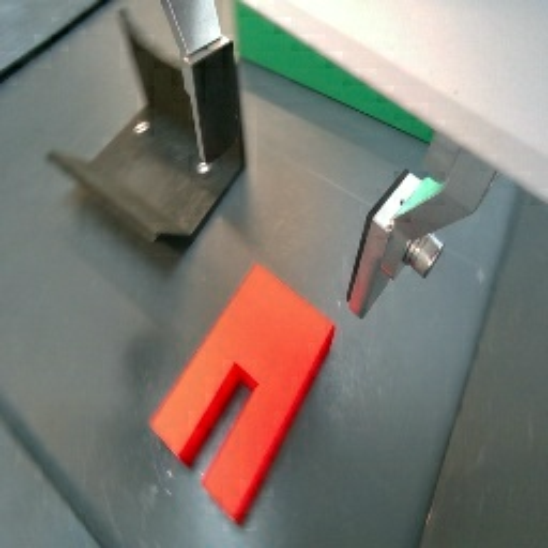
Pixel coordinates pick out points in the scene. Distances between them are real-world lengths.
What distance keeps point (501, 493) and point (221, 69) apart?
0.203 meters

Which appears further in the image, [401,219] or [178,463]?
[178,463]

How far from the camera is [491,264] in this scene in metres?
0.249

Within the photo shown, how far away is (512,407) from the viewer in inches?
7.03

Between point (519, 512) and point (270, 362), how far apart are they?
0.425ft

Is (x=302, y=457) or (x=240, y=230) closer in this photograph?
(x=302, y=457)

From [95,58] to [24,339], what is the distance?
10.36 inches

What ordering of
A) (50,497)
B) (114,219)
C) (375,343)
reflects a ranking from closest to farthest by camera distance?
(50,497), (375,343), (114,219)

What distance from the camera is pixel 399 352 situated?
8.82 inches

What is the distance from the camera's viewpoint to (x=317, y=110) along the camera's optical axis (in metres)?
0.328

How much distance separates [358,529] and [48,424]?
19.7 centimetres

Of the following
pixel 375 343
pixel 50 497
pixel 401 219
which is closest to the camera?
pixel 401 219

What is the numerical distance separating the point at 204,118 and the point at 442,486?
0.193 metres

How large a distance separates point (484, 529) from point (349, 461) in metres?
0.068

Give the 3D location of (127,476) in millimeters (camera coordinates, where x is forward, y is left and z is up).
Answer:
(199, 84, -91)

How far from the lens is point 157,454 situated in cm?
20.4

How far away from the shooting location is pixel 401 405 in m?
0.210

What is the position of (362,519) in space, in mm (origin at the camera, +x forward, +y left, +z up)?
(185, -53, -103)

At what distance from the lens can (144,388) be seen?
0.724 ft

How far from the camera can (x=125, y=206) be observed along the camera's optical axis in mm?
239

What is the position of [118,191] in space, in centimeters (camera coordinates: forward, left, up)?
(26.2, 11.7, 4.9)

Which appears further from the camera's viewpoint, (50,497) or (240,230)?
(240,230)

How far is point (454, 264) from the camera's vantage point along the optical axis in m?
0.250
